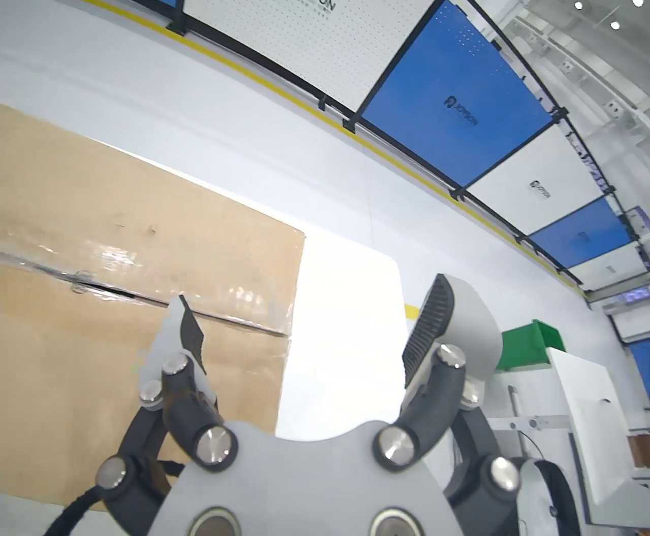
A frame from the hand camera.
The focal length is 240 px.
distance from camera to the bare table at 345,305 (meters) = 0.469
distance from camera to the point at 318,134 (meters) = 1.873
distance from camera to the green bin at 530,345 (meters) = 1.311
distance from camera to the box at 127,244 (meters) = 0.182
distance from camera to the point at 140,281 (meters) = 0.176
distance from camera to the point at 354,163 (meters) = 1.951
